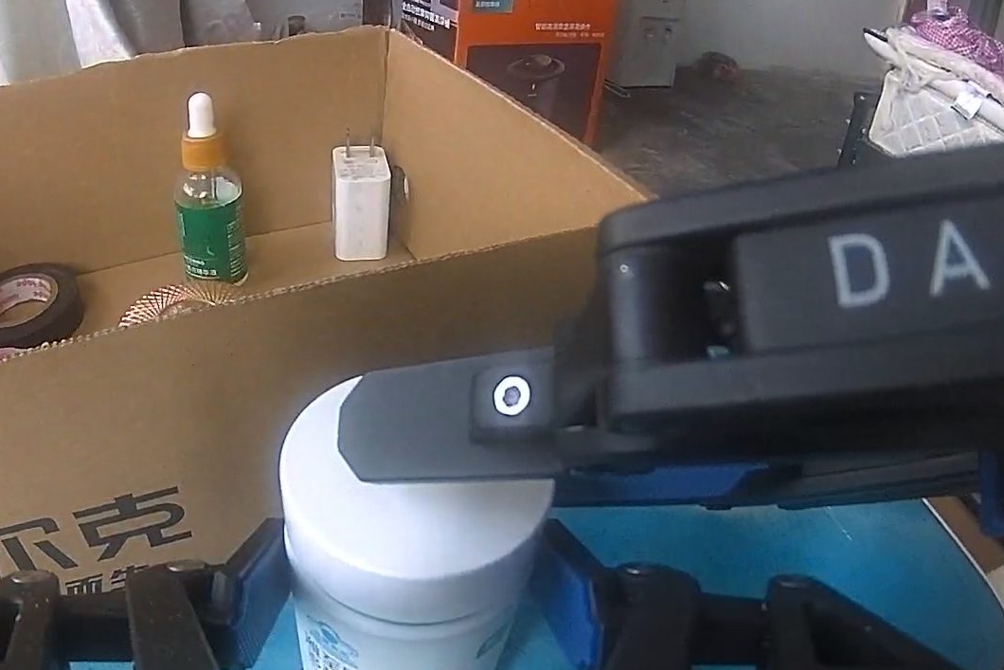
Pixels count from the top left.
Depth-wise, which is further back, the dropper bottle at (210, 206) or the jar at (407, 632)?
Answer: dropper bottle
